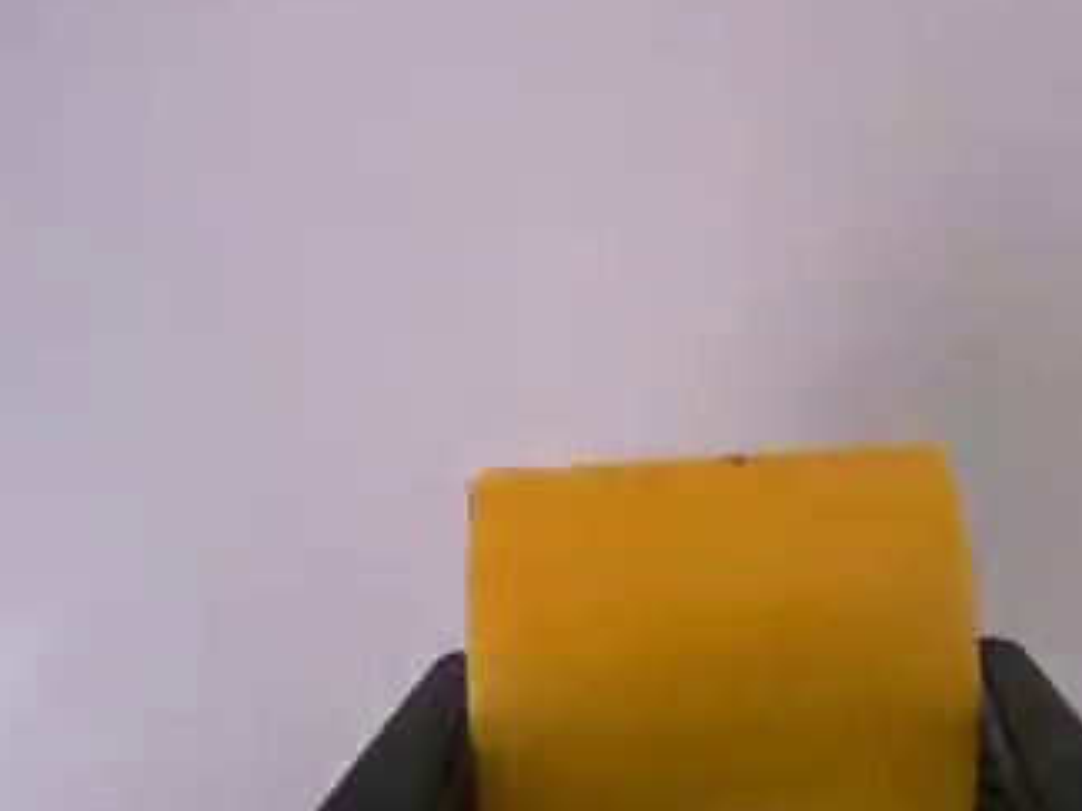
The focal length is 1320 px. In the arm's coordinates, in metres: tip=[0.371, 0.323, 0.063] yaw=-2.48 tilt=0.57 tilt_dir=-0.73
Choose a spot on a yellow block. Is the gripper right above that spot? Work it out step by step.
Yellow block: pixel (726, 662)
Going straight down, the gripper lands at: (744, 722)
Gap right in the picture ≈ 0.001 m
Gap up in the picture ≈ 0.008 m
Picture right, in the arm's axes = (cos(yaw), sin(yaw)) = (cos(-2.48), sin(-2.48)) = (-0.789, -0.614)
Picture up, in the arm's axes = (-sin(yaw), cos(yaw)) = (0.614, -0.789)
Move = gap right × picture right + gap up × picture up = 0.001 × (-0.789, -0.614) + 0.008 × (0.614, -0.789) = (0.004, -0.007) m
Goal = tip + move = (0.371, 0.323) + (0.004, -0.007) = (0.375, 0.316) m
Distance to move = √(0.004² + (-0.007)²) = 0.008 m
Lined up (within 0.02 m)? 0.008 < 0.02, so yes
